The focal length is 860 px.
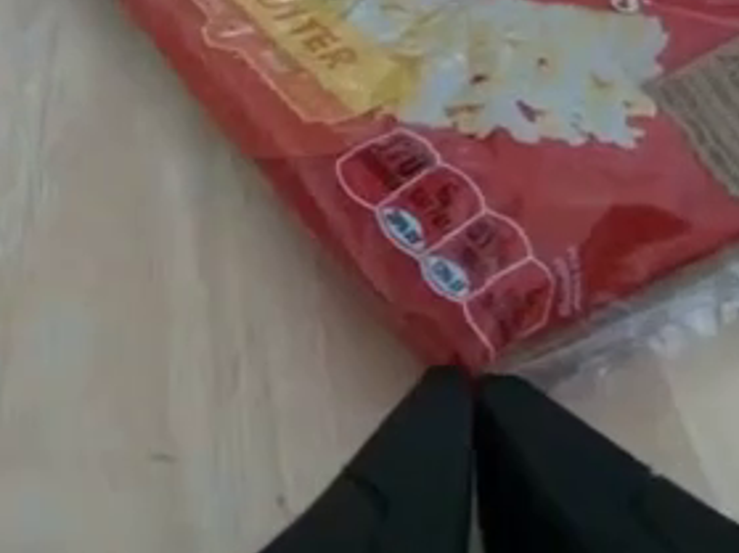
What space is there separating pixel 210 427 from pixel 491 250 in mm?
46

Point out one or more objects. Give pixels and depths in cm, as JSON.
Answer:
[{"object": "flat red popcorn packet", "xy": [459, 67], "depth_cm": 14.4}]

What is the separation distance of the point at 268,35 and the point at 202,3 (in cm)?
1.6

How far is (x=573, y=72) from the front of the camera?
143 millimetres

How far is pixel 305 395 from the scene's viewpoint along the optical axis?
4.76 inches

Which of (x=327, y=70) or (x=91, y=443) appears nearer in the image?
(x=91, y=443)

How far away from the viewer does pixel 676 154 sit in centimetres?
13.2

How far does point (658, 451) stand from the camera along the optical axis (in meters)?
0.12

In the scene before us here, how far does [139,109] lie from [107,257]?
1.42 inches

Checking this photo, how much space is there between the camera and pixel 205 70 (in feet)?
0.48

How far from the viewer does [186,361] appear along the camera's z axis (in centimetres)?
12.4

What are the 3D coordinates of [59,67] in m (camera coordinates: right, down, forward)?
(-0.061, -0.041, 0.167)

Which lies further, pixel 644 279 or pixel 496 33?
pixel 496 33

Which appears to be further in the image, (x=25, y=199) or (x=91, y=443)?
(x=25, y=199)

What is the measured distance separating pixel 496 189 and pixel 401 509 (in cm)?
6.8

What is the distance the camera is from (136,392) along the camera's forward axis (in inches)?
4.78

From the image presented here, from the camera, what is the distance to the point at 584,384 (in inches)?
4.76

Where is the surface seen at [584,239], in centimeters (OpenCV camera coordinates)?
(3.1, -0.5, 12.1)
